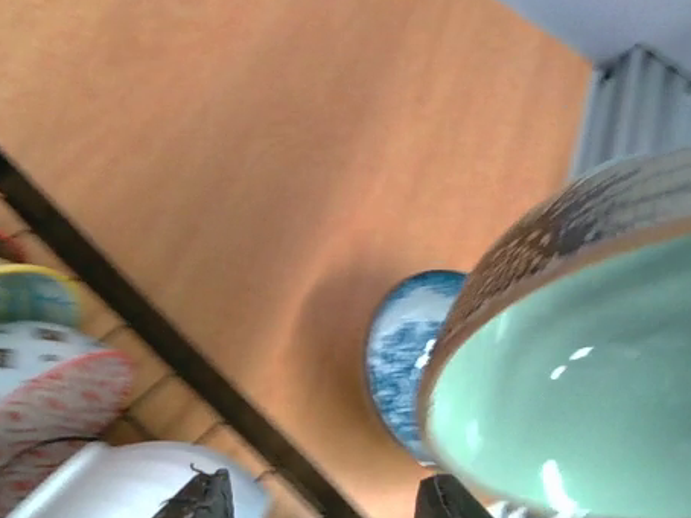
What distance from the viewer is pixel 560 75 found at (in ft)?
1.854

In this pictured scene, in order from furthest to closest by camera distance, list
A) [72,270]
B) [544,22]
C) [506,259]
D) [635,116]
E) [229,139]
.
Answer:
1. [544,22]
2. [635,116]
3. [229,139]
4. [72,270]
5. [506,259]

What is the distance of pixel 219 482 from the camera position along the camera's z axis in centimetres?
8.5

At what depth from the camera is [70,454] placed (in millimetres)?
270

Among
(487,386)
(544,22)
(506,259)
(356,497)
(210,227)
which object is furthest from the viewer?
(544,22)

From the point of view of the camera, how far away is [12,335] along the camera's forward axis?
203mm

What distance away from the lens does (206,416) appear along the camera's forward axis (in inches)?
12.64

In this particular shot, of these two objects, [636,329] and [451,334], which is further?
[636,329]

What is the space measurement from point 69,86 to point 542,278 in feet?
1.160

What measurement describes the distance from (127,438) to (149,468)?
103mm

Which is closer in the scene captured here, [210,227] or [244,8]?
[210,227]

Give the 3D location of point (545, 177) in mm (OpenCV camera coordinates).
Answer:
(164, -66, 502)

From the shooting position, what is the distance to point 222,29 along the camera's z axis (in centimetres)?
43.2

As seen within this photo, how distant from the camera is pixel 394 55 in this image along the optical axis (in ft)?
1.606

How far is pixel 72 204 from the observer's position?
0.339 metres

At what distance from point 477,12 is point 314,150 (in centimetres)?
24.0

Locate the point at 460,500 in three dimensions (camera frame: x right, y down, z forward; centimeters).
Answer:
(1.5, 3.2, 7.8)

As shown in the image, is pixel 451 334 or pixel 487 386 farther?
pixel 487 386

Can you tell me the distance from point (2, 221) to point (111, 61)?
0.432ft

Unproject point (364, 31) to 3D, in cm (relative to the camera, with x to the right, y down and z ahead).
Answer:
(1.5, -18.1, 48.7)

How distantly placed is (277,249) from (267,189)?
0.139 feet

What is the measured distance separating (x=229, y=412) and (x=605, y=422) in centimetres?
17.7

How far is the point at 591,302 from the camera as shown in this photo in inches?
6.02
